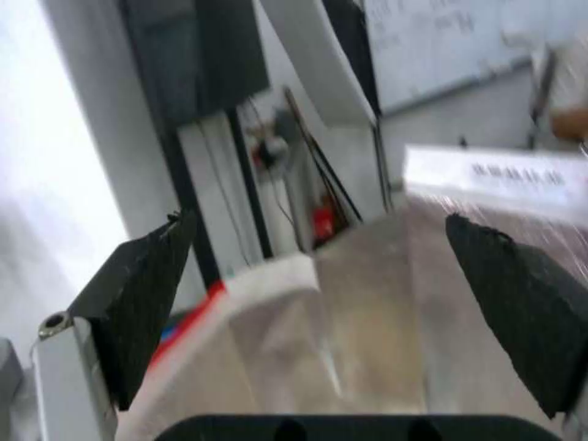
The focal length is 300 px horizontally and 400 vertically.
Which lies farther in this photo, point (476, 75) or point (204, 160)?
point (476, 75)

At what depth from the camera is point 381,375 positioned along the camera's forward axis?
1.080 ft

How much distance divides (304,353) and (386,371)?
94mm

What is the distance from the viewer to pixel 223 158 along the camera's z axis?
1193 millimetres

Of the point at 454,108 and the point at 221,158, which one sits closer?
the point at 221,158

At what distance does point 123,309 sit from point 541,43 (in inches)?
114.26

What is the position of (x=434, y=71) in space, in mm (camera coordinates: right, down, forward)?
(1067, -852, 2276)

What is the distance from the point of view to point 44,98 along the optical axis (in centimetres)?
62.8

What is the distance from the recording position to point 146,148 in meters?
0.79

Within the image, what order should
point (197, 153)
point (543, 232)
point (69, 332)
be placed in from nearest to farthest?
point (69, 332) < point (543, 232) < point (197, 153)

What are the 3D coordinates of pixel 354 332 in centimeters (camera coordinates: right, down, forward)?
(6.3, 9.0, 31.8)

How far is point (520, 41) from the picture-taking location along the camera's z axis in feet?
7.03

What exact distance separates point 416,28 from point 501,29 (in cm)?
58.6

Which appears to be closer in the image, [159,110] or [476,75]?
[159,110]

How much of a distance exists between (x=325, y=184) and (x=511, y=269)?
2611 mm

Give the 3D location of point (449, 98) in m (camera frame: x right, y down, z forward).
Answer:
(1.272, -0.749, 2.445)

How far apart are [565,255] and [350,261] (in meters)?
0.16

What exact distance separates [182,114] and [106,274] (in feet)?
2.28

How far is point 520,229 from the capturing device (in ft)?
0.73

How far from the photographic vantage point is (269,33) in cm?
239.7

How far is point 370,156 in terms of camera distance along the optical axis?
2664 mm

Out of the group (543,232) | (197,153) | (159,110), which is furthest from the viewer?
(197,153)

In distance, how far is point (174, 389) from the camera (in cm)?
24.5
